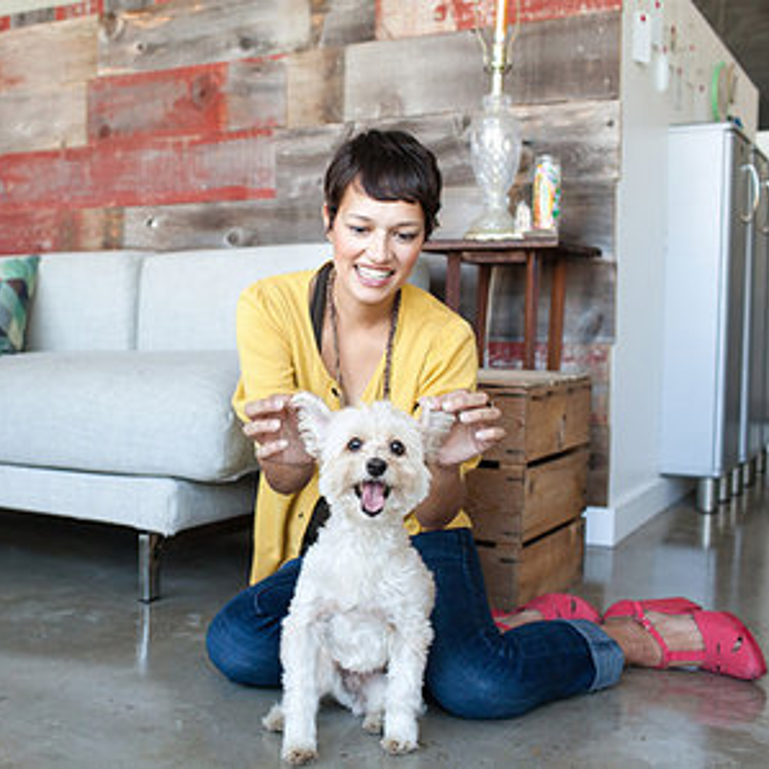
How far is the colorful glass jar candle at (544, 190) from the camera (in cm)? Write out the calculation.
Opposite edges: (547, 154), (545, 233)
Actual size ≈ 20.8 cm
Apparent size = √((547 - 545)² + (233 - 154)²) = 79 px
Focal length ≈ 1070 px
Depth = focal length · actual size / apparent size = 1070 · 20.8 / 79 = 281.7 cm
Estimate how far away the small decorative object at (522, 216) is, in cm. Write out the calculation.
Opposite edges: (522, 201), (523, 237)
Actual size ≈ 9.4 cm
Apparent size = √((523 - 522)² + (237 - 201)²) = 36 px
Depth = focal length · actual size / apparent size = 1070 · 9.4 / 36 = 279.4 cm
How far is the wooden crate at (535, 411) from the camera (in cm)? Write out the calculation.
Opposite edges: (478, 386), (591, 386)
Actual size ≈ 25.2 cm
Apparent size = 591 - 478 = 113 px
Depth = focal length · actual size / apparent size = 1070 · 25.2 / 113 = 238.6 cm
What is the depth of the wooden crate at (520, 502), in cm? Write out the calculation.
Opposite edges: (466, 510), (586, 489)
Actual size ≈ 26.6 cm
Apparent size = √((586 - 466)² + (510 - 489)²) = 122 px
Depth = focal length · actual size / apparent size = 1070 · 26.6 / 122 = 233.3 cm
